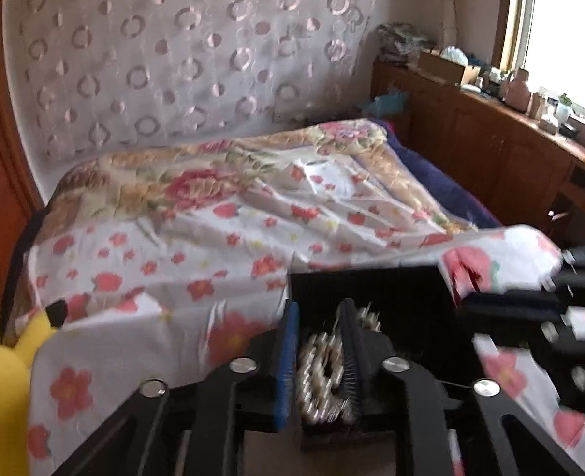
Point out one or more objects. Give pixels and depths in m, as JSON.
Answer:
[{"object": "wooden counter", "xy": [537, 147], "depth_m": 0.929}, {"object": "box", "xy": [368, 287], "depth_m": 0.231}]

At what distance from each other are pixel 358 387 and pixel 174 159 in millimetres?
1150

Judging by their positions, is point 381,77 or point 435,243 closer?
point 435,243

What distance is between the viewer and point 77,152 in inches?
59.00

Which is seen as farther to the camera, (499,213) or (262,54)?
(262,54)

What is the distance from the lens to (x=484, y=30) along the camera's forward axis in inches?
48.95

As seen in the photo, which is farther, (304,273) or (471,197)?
(471,197)

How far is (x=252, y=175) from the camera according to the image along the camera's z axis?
0.957 m

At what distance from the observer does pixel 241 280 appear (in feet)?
1.711

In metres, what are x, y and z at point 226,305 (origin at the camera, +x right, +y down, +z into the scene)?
(-0.061, 0.062, 0.265)

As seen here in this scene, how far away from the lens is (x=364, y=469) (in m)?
0.156

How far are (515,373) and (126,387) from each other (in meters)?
0.344

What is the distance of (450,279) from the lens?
287 mm

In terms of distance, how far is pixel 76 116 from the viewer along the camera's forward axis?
4.469 ft

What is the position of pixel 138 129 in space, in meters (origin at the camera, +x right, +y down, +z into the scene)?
(-0.983, -0.667, 1.599)

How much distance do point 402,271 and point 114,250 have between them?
711 mm

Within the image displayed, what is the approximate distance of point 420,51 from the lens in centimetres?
144.4

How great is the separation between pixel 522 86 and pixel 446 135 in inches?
21.57
